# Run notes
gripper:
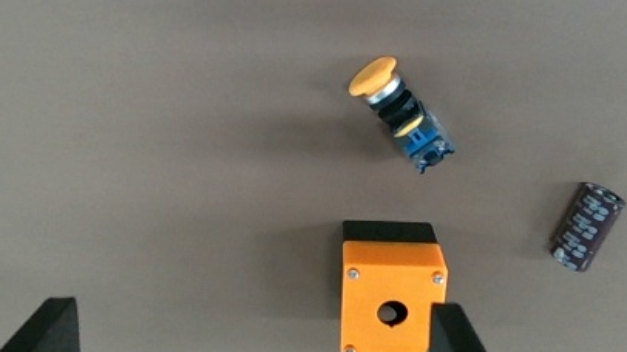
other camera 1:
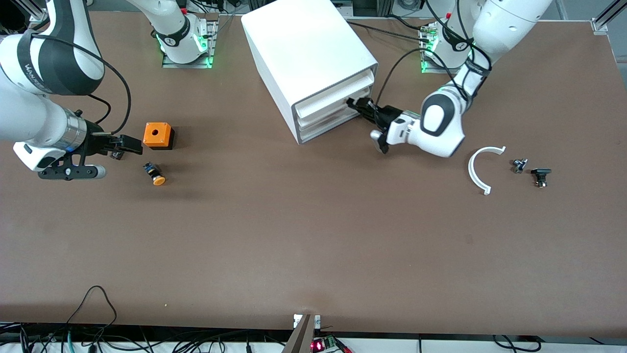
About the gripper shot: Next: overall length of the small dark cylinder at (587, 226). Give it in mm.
67

